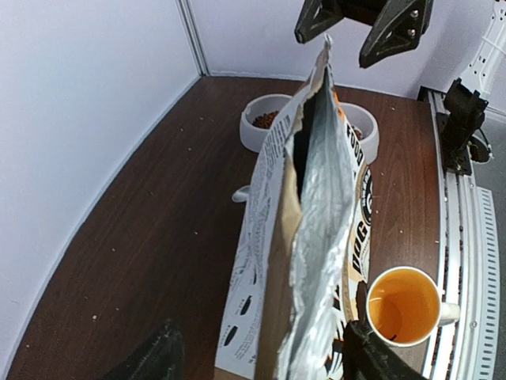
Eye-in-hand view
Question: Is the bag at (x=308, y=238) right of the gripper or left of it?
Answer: right

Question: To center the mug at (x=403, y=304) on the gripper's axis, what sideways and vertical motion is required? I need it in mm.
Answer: 193 right, 170 down

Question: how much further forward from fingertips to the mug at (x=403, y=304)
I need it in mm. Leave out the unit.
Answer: 158

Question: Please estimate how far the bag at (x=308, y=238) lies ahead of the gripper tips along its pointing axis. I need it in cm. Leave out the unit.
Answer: 1.1

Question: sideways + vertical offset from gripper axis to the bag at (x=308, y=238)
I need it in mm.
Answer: 15 right, 39 up

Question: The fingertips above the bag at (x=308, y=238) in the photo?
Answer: no

